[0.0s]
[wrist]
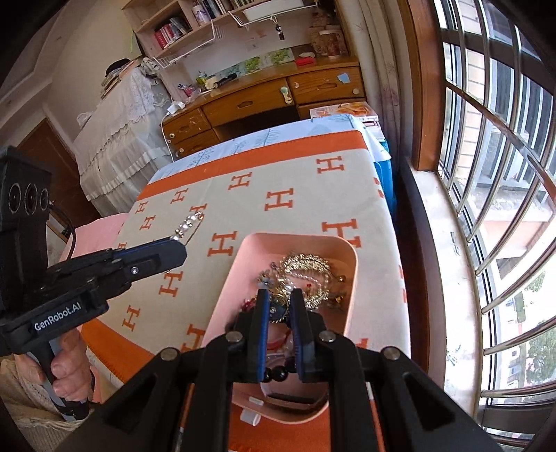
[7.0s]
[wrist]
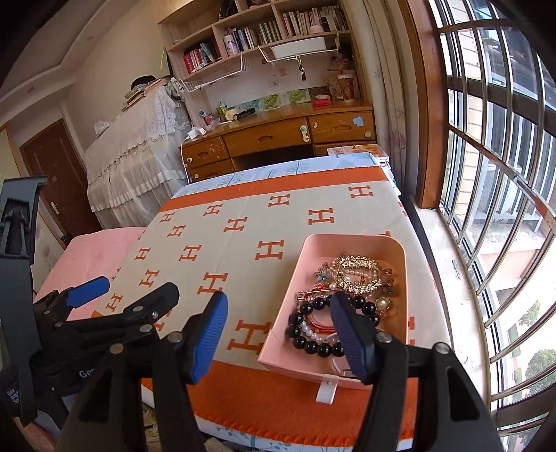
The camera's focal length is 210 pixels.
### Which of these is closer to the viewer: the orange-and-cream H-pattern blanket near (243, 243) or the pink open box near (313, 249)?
The pink open box is in front.

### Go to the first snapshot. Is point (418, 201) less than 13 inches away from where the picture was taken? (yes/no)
No.

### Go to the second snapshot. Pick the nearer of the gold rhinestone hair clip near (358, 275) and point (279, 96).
The gold rhinestone hair clip near (358, 275) is closest.

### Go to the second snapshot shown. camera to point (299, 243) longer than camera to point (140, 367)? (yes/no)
Yes.

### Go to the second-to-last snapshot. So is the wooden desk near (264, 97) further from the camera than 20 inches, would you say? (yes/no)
Yes.

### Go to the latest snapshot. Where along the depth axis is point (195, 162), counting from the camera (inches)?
48.5 inches from the camera.

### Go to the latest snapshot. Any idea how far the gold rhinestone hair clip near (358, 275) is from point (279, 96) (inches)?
Close to 60.1 inches.

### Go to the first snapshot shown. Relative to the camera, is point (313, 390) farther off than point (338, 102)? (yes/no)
No.

